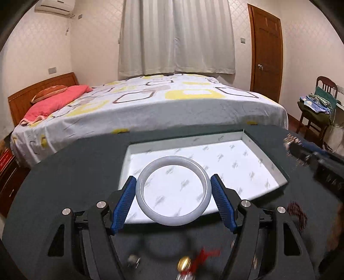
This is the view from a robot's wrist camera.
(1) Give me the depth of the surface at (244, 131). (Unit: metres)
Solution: The depth is 0.35 metres.
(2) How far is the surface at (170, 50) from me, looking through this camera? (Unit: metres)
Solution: Around 1.41 metres.
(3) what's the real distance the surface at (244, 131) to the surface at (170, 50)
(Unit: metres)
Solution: Straight line: 1.63 metres.
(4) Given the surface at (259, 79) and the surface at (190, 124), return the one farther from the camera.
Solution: That's the surface at (259, 79).
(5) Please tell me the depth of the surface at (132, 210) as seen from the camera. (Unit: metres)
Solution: It's about 0.20 metres away.
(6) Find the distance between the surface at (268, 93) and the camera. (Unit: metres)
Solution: Roughly 1.82 metres from the viewpoint.
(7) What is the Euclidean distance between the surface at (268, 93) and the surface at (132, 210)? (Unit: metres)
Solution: I get 2.64 metres.
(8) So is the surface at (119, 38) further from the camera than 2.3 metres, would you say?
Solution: No
